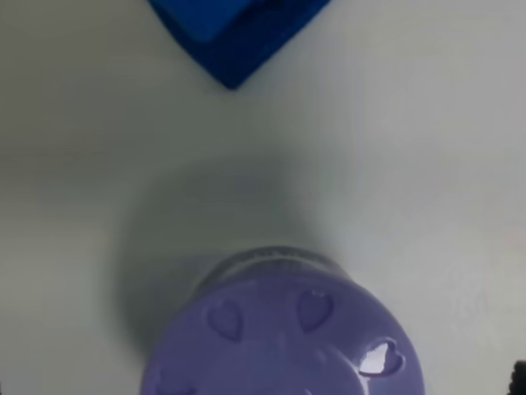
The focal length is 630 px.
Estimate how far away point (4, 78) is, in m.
0.201
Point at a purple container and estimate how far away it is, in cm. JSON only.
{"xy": [284, 388], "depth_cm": 15.7}
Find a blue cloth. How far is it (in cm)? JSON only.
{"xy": [231, 36], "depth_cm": 18.3}
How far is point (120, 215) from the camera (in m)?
0.207
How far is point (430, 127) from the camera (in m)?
0.202
